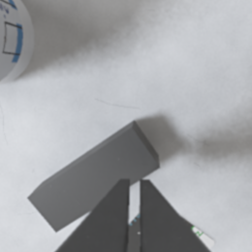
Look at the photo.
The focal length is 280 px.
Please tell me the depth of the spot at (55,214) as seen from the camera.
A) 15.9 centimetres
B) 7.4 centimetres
A

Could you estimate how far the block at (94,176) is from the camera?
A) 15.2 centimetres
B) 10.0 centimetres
A

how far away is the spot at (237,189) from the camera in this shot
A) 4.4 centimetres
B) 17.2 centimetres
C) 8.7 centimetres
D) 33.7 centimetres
B

